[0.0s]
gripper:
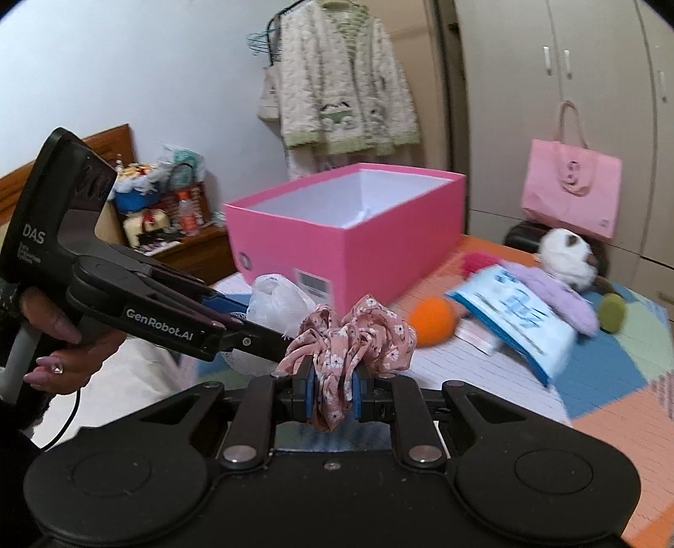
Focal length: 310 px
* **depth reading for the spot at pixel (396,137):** 1122 mm
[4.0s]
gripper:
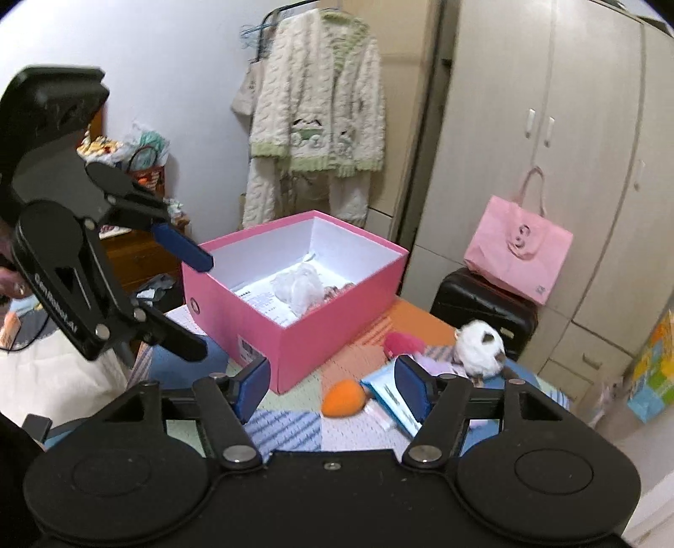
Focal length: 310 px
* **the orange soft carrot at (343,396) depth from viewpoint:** 340 mm
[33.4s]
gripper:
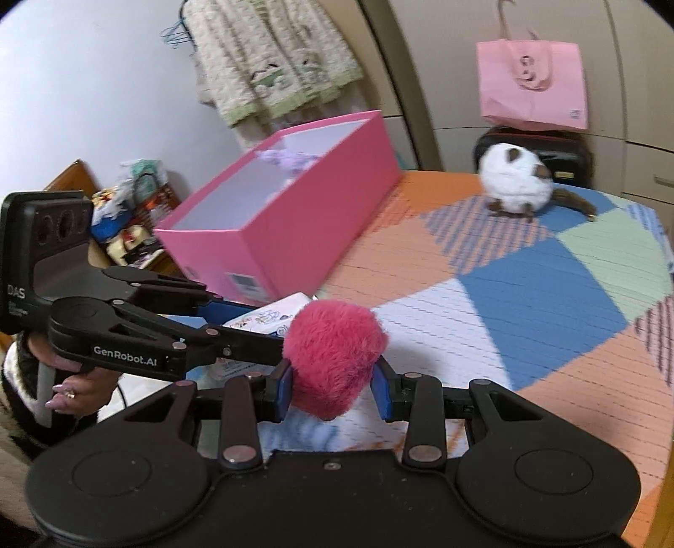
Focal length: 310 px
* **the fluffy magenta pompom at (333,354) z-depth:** 131 mm
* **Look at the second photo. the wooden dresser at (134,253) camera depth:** 1055 mm
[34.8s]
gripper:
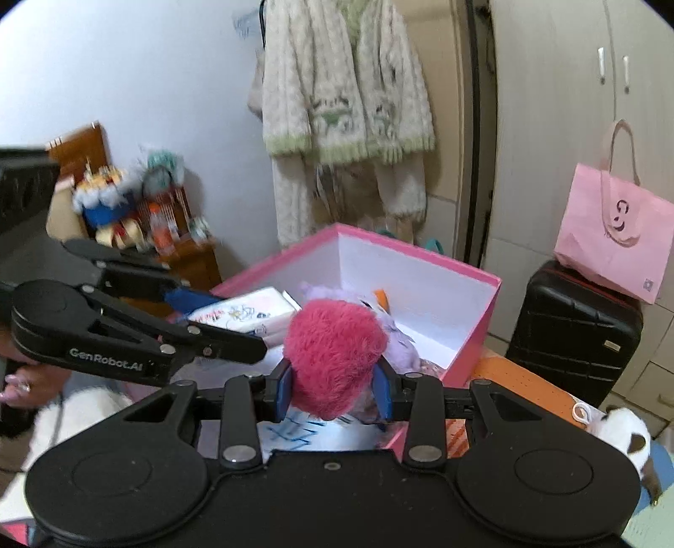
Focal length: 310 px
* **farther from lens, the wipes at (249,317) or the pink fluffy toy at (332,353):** the wipes
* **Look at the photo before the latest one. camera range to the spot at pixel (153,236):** 1163 mm
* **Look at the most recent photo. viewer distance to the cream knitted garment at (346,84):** 743 mm
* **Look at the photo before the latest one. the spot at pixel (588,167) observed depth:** 561 mm
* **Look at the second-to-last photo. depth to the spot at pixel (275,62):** 838 mm
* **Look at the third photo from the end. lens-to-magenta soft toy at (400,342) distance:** 425 mm
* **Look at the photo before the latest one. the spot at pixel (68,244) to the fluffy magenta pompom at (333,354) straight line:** 198 mm
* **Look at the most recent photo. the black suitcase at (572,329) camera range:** 601 mm
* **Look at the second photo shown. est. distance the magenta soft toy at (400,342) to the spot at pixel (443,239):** 844 mm
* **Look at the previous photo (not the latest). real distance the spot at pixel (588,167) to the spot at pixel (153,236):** 1542 mm
